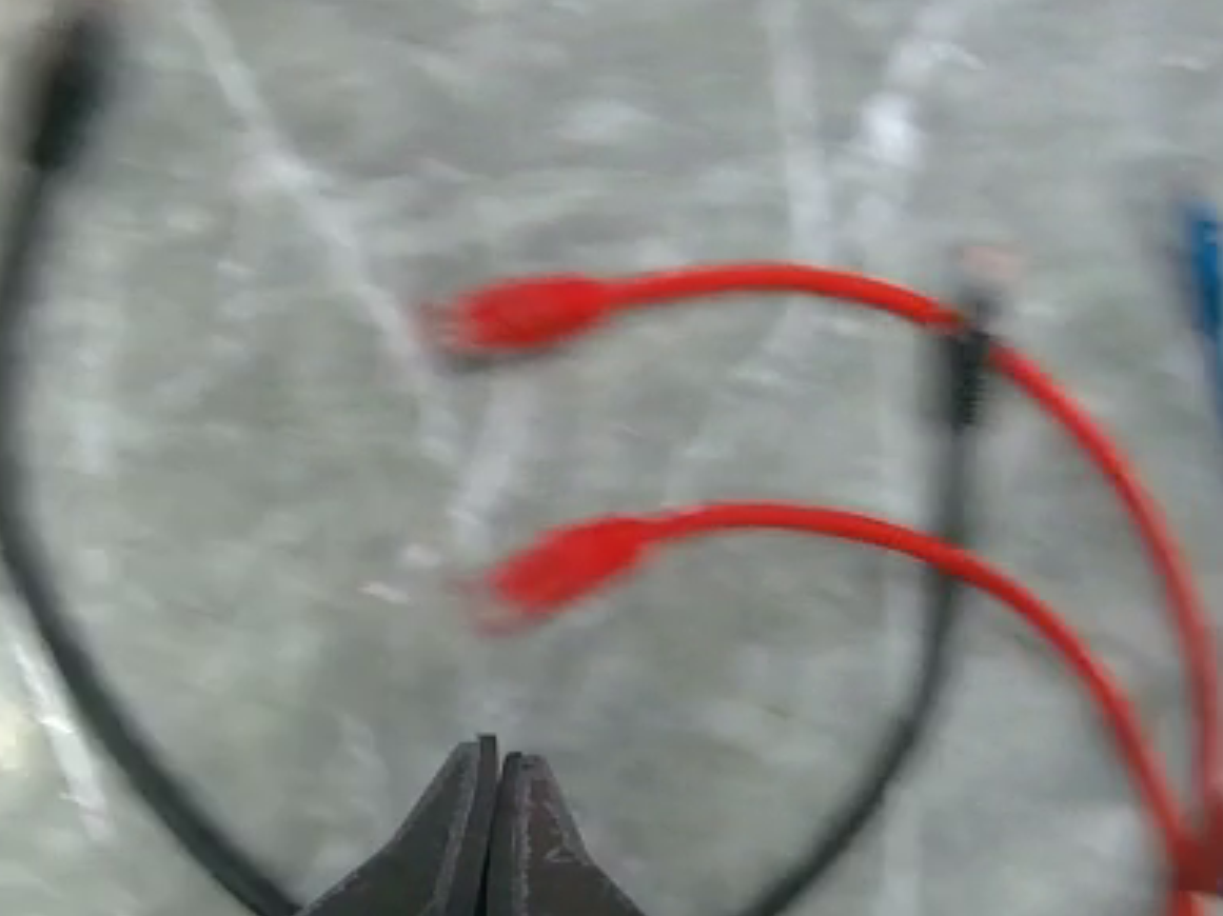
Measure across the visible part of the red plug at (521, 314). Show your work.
Physical span: about 4.2 cm
Edge pixels: (431, 323), (614, 305)
Apparent span = sqrt((614 - 431)^2 + (323 - 305)^2) = 184 px
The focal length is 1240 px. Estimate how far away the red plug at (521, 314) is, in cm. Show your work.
Distance from the camera = focal length * physical span / apparent span = 1240 * 4.2 / 184 = 28.3 cm
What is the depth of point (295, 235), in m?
0.263
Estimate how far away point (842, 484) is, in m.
0.297
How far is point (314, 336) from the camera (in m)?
0.262
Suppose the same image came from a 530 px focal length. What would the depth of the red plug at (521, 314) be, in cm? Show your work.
Distance from the camera = focal length * physical span / apparent span = 530 * 4.2 / 184 = 12.1 cm
